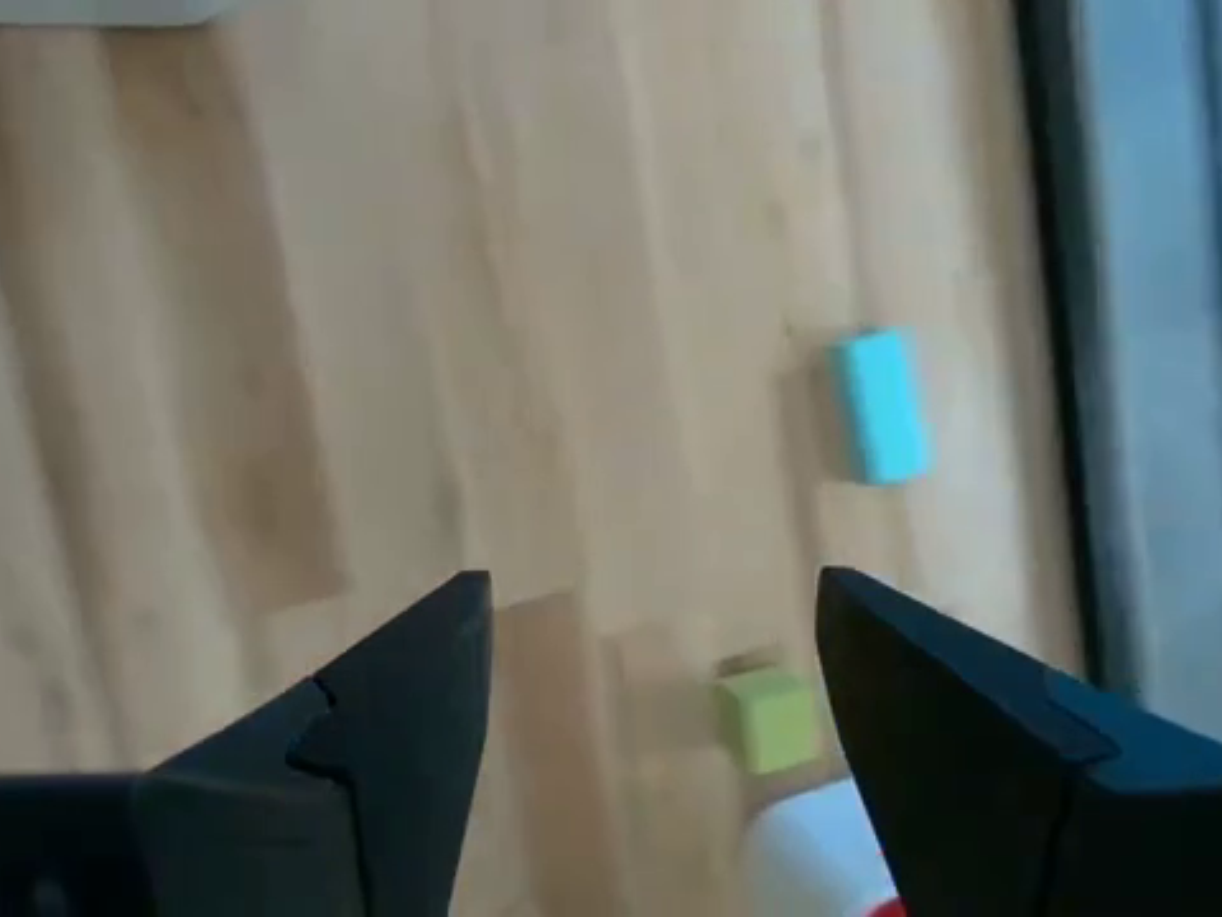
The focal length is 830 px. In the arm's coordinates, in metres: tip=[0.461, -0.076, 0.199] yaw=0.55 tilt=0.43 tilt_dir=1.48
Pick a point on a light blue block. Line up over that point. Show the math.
Light blue block: pixel (871, 365)
Where the gripper would land: (466, 498)
Error right in the picture ≈ 0.166 m
Error up in the picture ≈ 0.053 m
Picture right, in the arm's axes = (cos(yaw), sin(yaw)) = (cos(0.55), sin(0.55)) = (0.853, 0.523)
Picture up, in the arm's axes = (-sin(yaw), cos(yaw)) = (-0.523, 0.853)
Move = error right · picture right + error up · picture up = 0.166 · (0.853, 0.523) + 0.053 · (-0.523, 0.853) = (0.114, 0.132) m
Target = tip + move = (0.461, -0.076) + (0.114, 0.132) = (0.575, 0.056) m
Length of the move = √(0.114² + 0.132²) = 0.174 m
Lined up before moving (within 0.02 m)? 0.174 ≥ 0.02, so no
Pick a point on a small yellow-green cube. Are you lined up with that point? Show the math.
Small yellow-green cube: pixel (765, 699)
Where the gripper would land: (466, 498)
Error right in the picture ≈ 0.118 m
Error up in the picture ≈ -0.082 m
Picture right, in the arm's axes = (cos(yaw), sin(yaw)) = (cos(0.55), sin(0.55)) = (0.853, 0.523)
Picture up, in the arm's axes = (-sin(yaw), cos(yaw)) = (-0.523, 0.853)
Move = error right · picture right + error up · picture up = 0.118 · (0.853, 0.523) + (-0.082) · (-0.523, 0.853) = (0.144, -0.008) m
Target = tip + move = (0.461, -0.076) + (0.144, -0.008) = (0.605, -0.084) m
Length of the move = √(0.144² + (-0.008)²) = 0.144 m
Lined up (within 0.02 m)? 0.144 ≥ 0.02, so no
